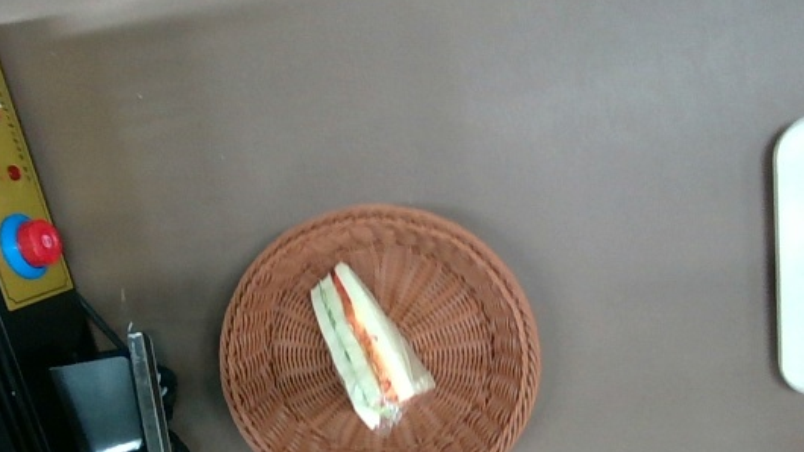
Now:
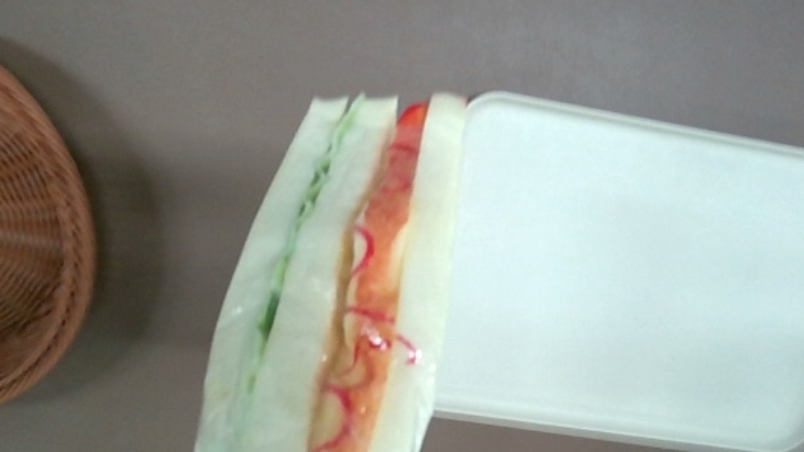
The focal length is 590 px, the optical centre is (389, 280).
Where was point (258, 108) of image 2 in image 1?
[613, 190]
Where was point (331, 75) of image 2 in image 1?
[664, 148]
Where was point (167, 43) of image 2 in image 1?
[536, 165]
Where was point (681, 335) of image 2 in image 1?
out of view
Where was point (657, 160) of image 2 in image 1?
out of view
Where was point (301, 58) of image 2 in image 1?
[638, 143]
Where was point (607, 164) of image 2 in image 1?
out of view
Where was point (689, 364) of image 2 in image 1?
out of view
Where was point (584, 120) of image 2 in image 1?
out of view
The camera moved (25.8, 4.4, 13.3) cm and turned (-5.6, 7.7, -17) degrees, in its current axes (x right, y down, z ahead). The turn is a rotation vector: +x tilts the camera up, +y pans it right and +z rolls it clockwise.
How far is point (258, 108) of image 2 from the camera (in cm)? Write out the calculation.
Same point in image 1: (613, 190)
Lens distortion: small
With the camera's turn undone = (613, 190) rotated by (5.6, -7.7, 17) degrees = (554, 193)
Disparity in x = 554 - 258 = 296 px
Pixels from centre = 554 - 389 = 165 px
Depth = (focal length * move right - pixels from centre * move ahead) / disparity = (590 * 25.8 - 165 * 13.3) / 296 = (15222 - 2194.5) / 296 = 13027.5 / 296 = 44.0 cm
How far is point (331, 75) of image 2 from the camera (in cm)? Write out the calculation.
Same point in image 1: (664, 148)
Lens distortion: small
With the camera's turn undone = (664, 148) rotated by (5.6, -7.7, 17) degrees = (611, 169)
Disparity in x = 611 - 331 = 280 px
Pixels from centre = 611 - 389 = 222 px
Depth = (focal length * move right - pixels from centre * move ahead) / disparity = (590 * 25.8 - 222 * 13.3) / 280 = (15222 - 2952.6) / 280 = 12269.4 / 280 = 43.8 cm
